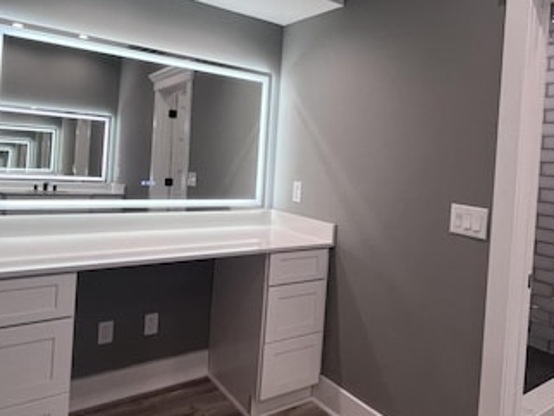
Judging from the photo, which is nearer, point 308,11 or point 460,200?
point 460,200

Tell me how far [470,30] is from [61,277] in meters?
1.84

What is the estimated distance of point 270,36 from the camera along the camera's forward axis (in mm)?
2833

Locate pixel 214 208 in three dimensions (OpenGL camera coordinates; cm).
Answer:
(-35, 1, -285)

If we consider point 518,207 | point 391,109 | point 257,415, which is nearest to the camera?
point 518,207

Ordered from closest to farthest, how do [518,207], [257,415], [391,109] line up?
[518,207]
[391,109]
[257,415]

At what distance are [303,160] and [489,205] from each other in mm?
1253

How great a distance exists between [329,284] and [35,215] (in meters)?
1.48

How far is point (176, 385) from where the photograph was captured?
9.17 ft

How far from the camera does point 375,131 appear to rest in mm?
2184

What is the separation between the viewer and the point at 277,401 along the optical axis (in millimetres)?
2529

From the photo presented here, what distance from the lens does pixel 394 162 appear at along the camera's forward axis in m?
2.09

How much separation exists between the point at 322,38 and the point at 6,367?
2059 mm

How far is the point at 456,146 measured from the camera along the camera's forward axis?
1.80m

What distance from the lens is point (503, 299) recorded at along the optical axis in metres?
1.63

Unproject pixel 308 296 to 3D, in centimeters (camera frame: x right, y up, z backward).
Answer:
(19, -45, -247)

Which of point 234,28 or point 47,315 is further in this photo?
point 234,28

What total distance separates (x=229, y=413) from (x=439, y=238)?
56.4 inches

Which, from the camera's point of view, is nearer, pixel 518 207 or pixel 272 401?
pixel 518 207

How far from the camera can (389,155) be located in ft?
6.94

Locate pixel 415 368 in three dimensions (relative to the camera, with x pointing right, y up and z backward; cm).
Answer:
(63, -70, -204)

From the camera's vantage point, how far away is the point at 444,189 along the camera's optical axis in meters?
1.86

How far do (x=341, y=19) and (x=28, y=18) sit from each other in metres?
1.50
